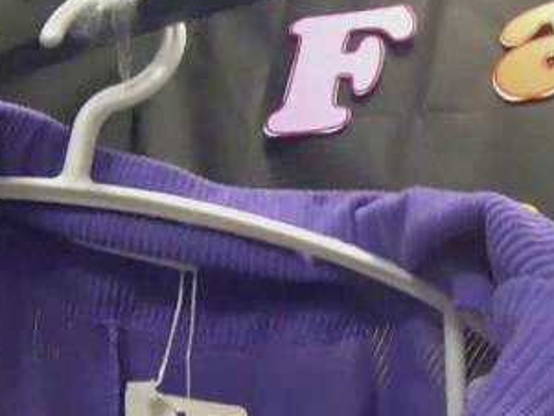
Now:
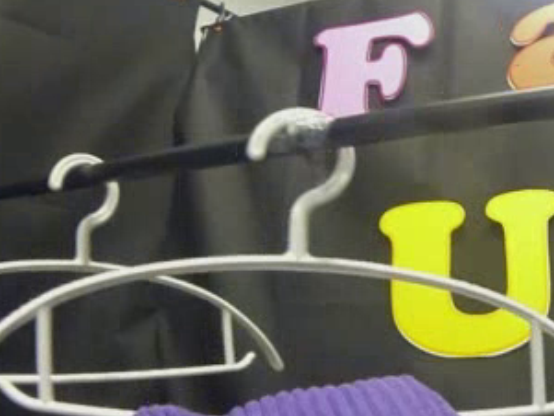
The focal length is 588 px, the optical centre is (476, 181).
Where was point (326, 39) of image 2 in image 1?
[303, 28]
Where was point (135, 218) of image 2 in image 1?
hidden
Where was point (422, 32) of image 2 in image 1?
[404, 25]
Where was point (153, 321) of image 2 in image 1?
hidden
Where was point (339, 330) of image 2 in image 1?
hidden
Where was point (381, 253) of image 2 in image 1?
hidden
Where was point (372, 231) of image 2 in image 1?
hidden
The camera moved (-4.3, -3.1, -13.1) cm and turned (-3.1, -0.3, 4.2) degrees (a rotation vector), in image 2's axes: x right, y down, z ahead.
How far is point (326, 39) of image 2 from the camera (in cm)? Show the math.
Same point in image 1: (303, 28)
Lens distortion: too large to triangulate
Depth by eye ≈ 129.2 cm
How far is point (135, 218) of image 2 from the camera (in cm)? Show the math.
Same point in image 1: hidden, so can't triangulate
Depth by eye ≈ 107.6 cm
